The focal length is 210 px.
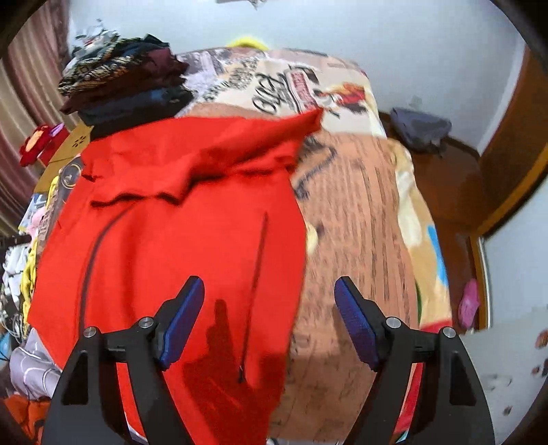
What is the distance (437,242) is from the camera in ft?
0.764

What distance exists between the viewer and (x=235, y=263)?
162 millimetres

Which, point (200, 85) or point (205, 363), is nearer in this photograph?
point (205, 363)

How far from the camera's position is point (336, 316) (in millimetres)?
141

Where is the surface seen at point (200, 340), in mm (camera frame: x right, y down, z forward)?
(-48, 82, 130)

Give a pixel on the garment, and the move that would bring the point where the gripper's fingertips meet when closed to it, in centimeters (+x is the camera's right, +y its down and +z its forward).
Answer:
(178, 223), offset (-8.8, -4.0, 6.5)

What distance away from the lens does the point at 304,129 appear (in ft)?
0.949

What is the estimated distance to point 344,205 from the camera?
207 millimetres

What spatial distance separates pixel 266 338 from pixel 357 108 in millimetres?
568

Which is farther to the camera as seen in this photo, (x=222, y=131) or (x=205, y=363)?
(x=222, y=131)

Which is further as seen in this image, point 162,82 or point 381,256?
point 162,82

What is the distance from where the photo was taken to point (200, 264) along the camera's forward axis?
0.534 ft

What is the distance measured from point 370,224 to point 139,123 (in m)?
0.484

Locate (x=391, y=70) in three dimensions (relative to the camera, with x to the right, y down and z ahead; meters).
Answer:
(0.828, -1.047, 0.936)

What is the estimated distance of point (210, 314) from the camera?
0.140 m

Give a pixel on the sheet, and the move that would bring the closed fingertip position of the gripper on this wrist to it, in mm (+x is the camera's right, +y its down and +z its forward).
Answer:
(356, 212), offset (87, -50, 67)

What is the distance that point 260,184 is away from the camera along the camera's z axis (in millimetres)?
228

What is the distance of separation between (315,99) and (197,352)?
0.576 metres

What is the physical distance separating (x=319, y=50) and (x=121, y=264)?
1.505 m
